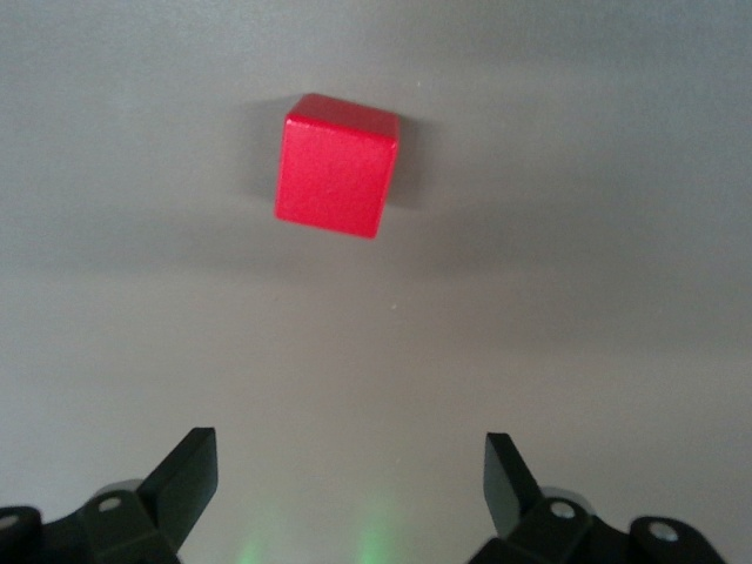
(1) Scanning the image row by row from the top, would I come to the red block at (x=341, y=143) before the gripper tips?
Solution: Yes.
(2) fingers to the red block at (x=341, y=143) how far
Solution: 13.2 cm.
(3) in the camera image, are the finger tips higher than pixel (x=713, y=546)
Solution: Yes.
